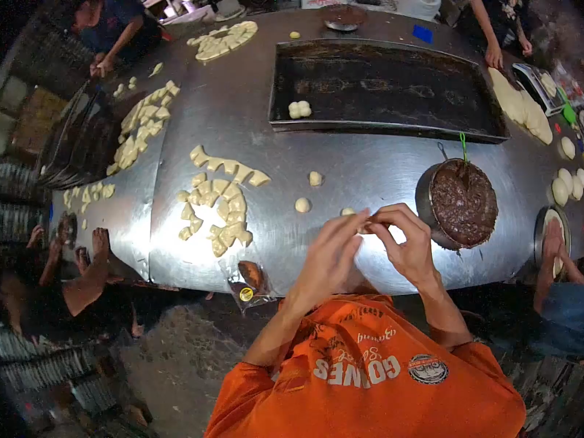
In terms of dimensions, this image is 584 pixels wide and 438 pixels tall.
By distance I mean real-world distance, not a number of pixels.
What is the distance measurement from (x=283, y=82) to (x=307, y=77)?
0.264 feet

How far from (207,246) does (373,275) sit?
448 mm

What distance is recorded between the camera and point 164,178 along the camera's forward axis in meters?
0.653

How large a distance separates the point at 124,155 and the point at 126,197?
0.180m

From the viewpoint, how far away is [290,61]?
2.064 ft

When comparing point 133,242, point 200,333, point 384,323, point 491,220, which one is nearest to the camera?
point 384,323

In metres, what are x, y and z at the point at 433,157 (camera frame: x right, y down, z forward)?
(0.412, -0.185, 0.548)

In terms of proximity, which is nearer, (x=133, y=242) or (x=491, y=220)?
(x=491, y=220)

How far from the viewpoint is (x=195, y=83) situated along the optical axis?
0.708 meters

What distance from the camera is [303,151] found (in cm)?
59.9

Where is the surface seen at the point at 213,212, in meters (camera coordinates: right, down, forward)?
(-0.217, -0.019, 0.600)

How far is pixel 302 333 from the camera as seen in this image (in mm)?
409

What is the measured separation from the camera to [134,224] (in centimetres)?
65.0

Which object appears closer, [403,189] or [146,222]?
[403,189]

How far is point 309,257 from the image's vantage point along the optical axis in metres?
0.317

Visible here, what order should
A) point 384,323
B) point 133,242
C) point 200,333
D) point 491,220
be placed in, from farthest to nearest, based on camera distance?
1. point 200,333
2. point 133,242
3. point 491,220
4. point 384,323

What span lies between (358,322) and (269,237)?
0.313 m

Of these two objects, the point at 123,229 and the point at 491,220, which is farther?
the point at 123,229

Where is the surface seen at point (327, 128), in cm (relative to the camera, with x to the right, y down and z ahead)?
(9.8, -25.9, 60.1)

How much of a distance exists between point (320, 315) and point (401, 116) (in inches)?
23.54

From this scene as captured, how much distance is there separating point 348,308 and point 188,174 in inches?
22.78

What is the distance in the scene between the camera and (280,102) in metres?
0.622

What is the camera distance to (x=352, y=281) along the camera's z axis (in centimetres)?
54.6
